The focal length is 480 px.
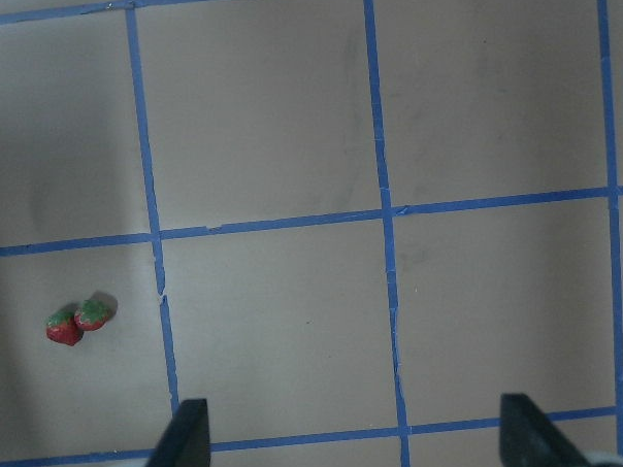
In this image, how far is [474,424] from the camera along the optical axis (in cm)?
51.8

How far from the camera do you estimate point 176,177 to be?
0.50 metres

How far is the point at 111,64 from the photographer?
48.9cm

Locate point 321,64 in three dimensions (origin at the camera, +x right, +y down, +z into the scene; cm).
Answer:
(1.0, -17.2, 48.8)

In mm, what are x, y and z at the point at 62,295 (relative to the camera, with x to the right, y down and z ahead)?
(-265, 66, 510)

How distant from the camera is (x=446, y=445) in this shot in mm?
520

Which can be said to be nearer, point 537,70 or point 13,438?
point 537,70

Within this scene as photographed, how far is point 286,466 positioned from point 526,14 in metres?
0.54

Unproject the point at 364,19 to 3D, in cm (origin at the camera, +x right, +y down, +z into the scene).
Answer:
(5.4, -21.7, 48.3)

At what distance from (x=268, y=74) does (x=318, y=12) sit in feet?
0.26

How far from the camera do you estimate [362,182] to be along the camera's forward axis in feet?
1.63

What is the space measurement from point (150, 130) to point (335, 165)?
19.5 centimetres

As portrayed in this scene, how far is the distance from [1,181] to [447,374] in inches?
20.19

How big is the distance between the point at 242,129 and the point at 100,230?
0.18 m

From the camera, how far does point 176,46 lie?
0.49 metres

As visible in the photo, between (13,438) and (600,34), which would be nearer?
(600,34)

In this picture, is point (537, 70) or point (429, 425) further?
point (429, 425)

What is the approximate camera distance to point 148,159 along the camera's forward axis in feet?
1.63

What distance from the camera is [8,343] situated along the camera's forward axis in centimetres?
51.5

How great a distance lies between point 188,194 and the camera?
50.0 centimetres

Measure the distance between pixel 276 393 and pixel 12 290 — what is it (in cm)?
30.2
